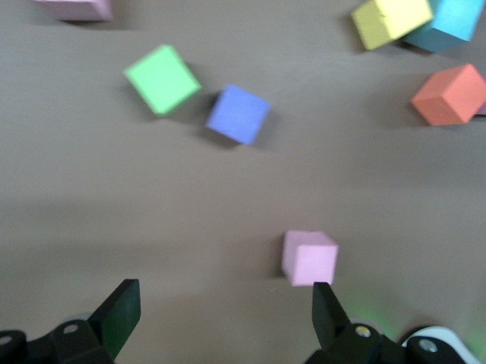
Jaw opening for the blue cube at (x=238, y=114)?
about 6.3 centimeters
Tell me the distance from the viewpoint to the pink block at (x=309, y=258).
about 40.6 centimeters
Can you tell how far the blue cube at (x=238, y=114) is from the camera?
about 36.9 centimeters
